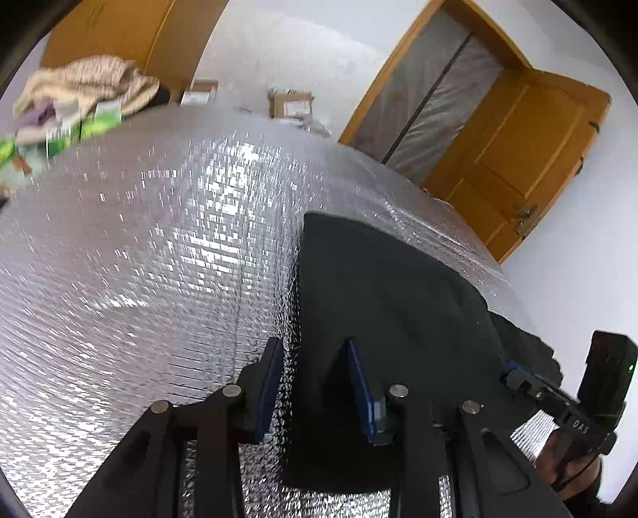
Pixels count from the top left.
**Question:** depth from camera for the spot at (291, 135)
**Answer:** Around 44.3 cm.

**Question:** Which is at a greater distance from the camera, the spot at (485, 389) or the spot at (152, 305)?
**Answer:** The spot at (485, 389).

**Question:** So how far away from us is the spot at (301, 196) in this picture?
**Answer:** Around 26.4 cm.

**Question:** Relative to the camera, is the spot at (453, 198) farther off than the spot at (121, 243)?
**Answer:** Yes.

**Question:** What's the camera depth reading for the spot at (435, 228)?
**Answer:** Around 44.3 cm.

**Question:** What distance separates the spot at (435, 228) from the spot at (152, 305)?
**Answer:** Around 48.0 cm.

